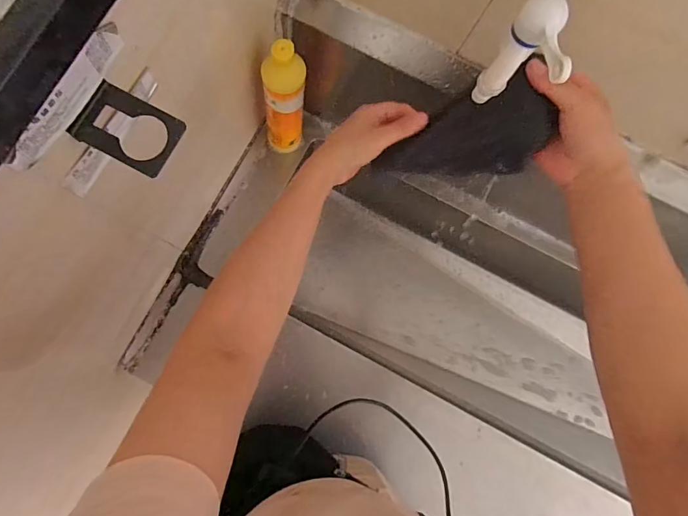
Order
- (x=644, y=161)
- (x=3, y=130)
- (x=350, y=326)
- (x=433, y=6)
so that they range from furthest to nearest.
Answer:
(x=350, y=326) → (x=644, y=161) → (x=433, y=6) → (x=3, y=130)

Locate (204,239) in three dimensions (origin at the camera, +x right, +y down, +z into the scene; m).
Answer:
(-0.238, -0.032, 0.671)

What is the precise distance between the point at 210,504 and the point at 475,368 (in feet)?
2.58

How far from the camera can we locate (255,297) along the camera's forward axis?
35.7 cm

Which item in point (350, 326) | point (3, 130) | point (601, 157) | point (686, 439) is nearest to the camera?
point (3, 130)

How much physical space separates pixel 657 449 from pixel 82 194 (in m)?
0.48

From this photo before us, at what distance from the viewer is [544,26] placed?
0.30 m

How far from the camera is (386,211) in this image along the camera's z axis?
0.95 metres

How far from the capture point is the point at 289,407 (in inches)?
25.46

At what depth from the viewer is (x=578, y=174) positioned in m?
0.38

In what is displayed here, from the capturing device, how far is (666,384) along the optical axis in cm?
34.1

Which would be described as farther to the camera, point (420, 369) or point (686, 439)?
point (420, 369)

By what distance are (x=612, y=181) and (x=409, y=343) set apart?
60.5 centimetres

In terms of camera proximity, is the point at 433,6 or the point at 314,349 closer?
the point at 433,6

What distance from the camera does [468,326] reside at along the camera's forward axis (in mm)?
941

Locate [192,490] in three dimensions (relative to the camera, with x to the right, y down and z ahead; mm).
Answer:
(-84, 128, 224)

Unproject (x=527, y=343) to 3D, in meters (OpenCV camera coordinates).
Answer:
(0.390, 0.183, 0.953)

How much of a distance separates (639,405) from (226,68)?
0.56 meters

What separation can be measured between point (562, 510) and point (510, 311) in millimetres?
379

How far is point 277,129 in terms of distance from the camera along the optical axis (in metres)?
0.63

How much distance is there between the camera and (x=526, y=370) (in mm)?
947

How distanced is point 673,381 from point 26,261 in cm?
49.8

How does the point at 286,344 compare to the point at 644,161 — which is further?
the point at 286,344
